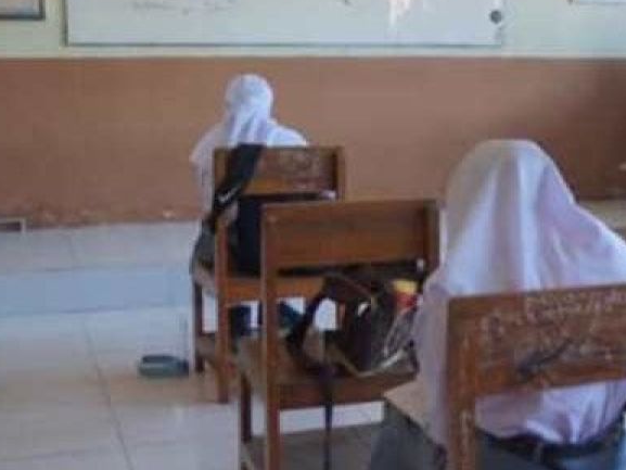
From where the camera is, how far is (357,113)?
626cm

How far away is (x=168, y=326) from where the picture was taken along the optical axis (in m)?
4.87

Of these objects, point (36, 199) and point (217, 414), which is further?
point (36, 199)

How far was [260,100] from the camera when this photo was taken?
159 inches

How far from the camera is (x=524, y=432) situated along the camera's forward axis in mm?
1966

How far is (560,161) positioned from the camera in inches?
263

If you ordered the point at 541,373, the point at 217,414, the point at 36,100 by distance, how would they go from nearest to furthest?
the point at 541,373
the point at 217,414
the point at 36,100

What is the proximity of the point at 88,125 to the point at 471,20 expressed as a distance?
7.17 ft

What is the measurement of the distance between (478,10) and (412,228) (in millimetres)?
3909

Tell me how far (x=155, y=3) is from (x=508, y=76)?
2.04m

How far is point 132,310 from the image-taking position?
201 inches

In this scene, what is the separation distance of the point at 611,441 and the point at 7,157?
4.30 m

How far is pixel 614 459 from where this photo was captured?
6.69 ft

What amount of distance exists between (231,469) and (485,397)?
1.56 meters

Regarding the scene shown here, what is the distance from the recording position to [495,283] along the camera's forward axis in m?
2.00

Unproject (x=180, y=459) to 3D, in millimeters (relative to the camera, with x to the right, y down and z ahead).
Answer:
(-387, 657, 3435)

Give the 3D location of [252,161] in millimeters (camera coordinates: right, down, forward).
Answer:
(-189, -230, 3595)

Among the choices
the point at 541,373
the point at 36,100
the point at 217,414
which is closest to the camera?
the point at 541,373

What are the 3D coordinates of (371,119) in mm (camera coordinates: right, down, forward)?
(321, -629, 6286)

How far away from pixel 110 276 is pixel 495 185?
10.9 ft

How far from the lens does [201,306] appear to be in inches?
169

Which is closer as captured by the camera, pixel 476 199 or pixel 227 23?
pixel 476 199
